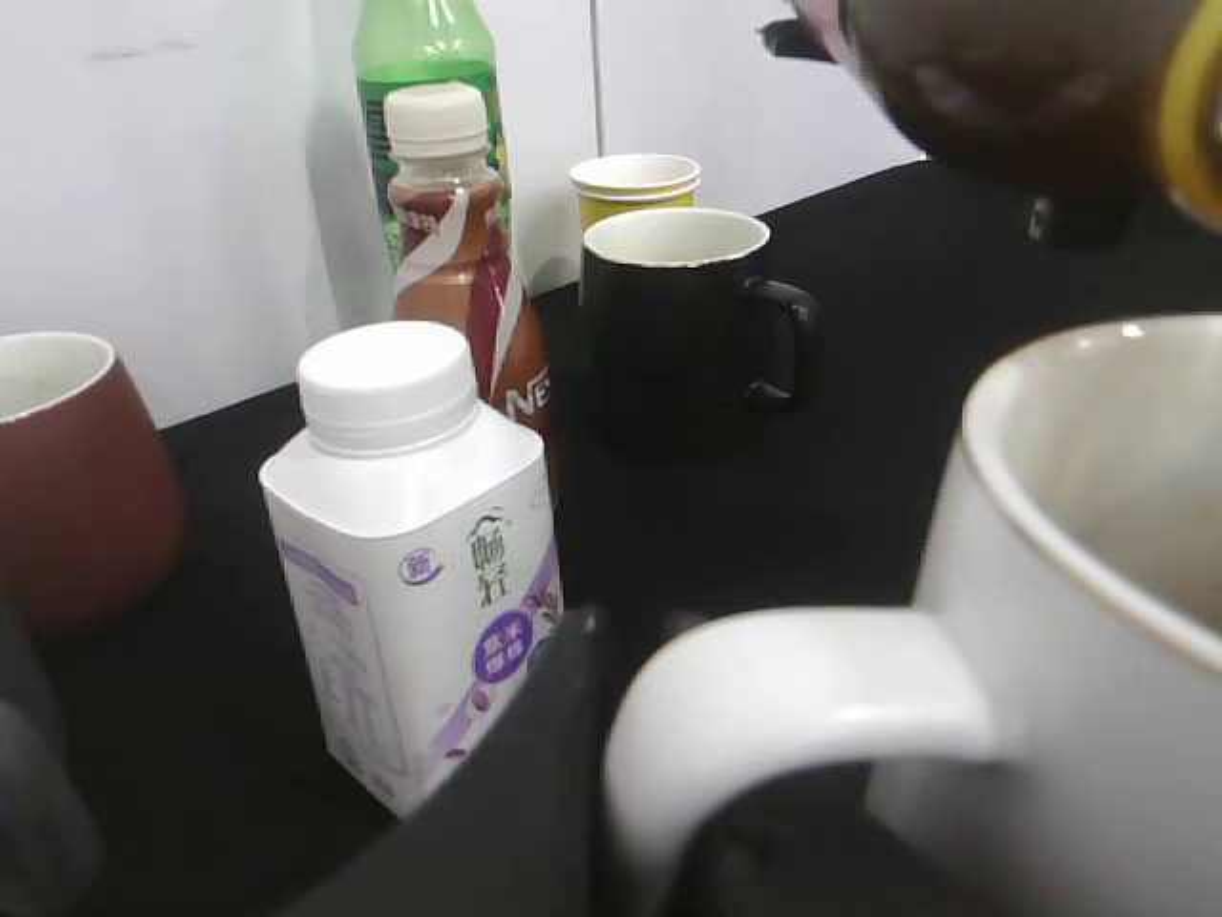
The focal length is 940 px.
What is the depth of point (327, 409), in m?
0.205
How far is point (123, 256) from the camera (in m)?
0.403
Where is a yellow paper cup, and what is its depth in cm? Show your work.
Location: (634, 186)
Opposite edges: (577, 197), (699, 169)
Size in pixels = √((699 - 577)² + (197 - 169)²) = 125 px
Real size ≈ 7.0 cm
Depth = focal length · real size / size in pixels = 940 · 7.0 / 125 = 52.6 cm
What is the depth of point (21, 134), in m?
0.365
